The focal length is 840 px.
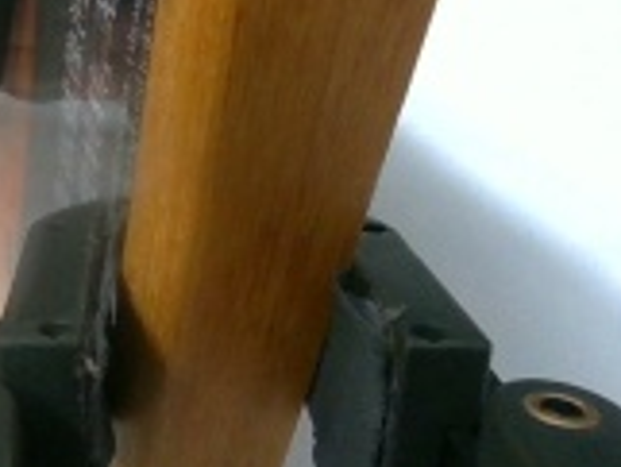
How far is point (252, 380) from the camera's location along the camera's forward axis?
9.1cm

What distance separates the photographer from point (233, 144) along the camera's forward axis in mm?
74

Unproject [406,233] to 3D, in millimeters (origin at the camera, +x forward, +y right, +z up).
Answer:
(226, 23, 0)

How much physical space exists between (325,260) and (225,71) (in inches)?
1.00

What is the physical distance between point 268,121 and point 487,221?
0.521 feet

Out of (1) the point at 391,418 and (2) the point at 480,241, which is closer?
(1) the point at 391,418

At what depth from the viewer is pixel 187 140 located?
7.3cm

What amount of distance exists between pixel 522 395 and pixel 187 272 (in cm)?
3.2

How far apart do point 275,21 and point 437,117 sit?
19.1 cm

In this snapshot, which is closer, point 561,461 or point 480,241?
point 561,461

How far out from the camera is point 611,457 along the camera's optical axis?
0.235 ft

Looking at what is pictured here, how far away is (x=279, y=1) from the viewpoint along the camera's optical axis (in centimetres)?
6.9

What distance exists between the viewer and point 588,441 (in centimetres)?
7.3

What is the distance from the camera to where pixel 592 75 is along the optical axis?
0.263 metres

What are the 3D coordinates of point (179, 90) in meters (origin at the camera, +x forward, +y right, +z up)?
(0.072, -0.011, 0.012)

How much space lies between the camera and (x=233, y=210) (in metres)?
0.078

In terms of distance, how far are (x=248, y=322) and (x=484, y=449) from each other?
25 millimetres

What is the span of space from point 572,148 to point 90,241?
17.8 centimetres

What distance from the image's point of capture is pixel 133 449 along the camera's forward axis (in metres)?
0.091

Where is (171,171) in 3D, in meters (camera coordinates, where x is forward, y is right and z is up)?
(0.075, -0.013, 0.006)
